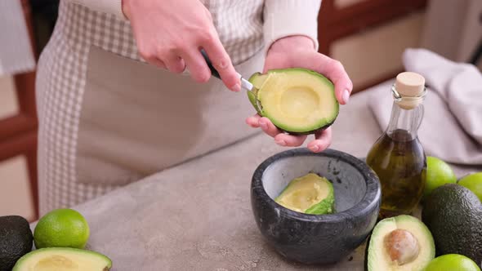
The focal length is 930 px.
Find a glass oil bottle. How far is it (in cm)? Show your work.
Position in the image: (401, 148)
Edge pixels: (393, 215), (409, 72)
Size in pixels = √((409 − 393)² + (215 − 72)²) = 144 px
Physical size ≈ 16.4 cm
Depth = focal length × physical size / size in pixels = 930 × 16.4 / 144 = 105.9 cm
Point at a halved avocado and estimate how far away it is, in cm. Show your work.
Position in the image: (295, 99)
Edge pixels: (248, 79), (337, 112)
Size in pixels = √((337 − 248)² + (112 − 79)²) = 95 px
Physical size ≈ 10.4 cm
Depth = focal length × physical size / size in pixels = 930 × 10.4 / 95 = 101.8 cm
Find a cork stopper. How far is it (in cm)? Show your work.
Position in the image: (409, 90)
Edge pixels: (409, 72), (409, 108)
Size in pixels = 108 − 72 = 36 px
Physical size ≈ 4.0 cm
Depth = focal length × physical size / size in pixels = 930 × 4.0 / 36 = 103.3 cm
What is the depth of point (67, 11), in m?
1.212
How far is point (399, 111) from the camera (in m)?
1.032
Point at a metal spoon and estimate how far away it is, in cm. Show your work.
Position in the image: (243, 83)
Edge pixels: (201, 53), (261, 106)
Size in pixels = √((261 − 201)² + (106 − 53)²) = 80 px
Physical size ≈ 8.9 cm
Depth = focal length × physical size / size in pixels = 930 × 8.9 / 80 = 103.5 cm
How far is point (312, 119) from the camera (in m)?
1.003
